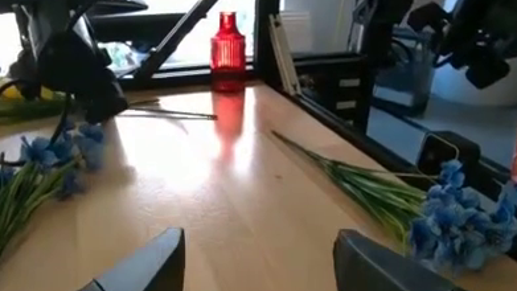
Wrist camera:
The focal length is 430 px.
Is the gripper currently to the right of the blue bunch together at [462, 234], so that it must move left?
No.
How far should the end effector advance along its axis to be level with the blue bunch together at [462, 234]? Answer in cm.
18.9
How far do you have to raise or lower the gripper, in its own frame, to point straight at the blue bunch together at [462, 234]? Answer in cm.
down 9.9
